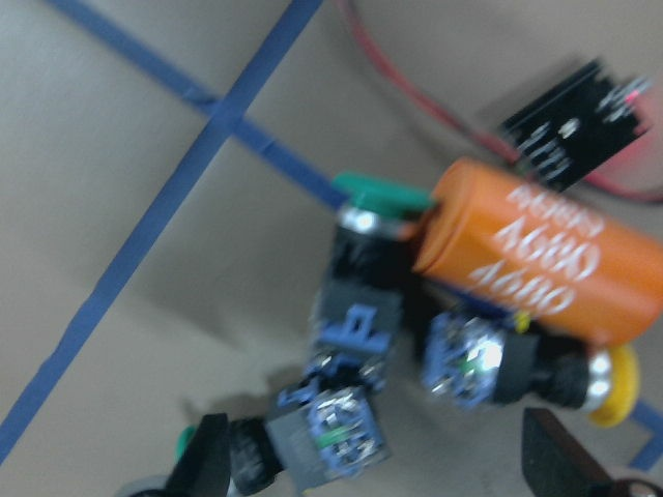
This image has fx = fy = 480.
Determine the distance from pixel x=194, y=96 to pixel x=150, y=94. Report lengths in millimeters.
17 millimetres

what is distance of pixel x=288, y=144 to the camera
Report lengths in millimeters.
195 millimetres

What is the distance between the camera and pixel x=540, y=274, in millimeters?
164 millimetres

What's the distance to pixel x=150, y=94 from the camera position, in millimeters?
192 millimetres

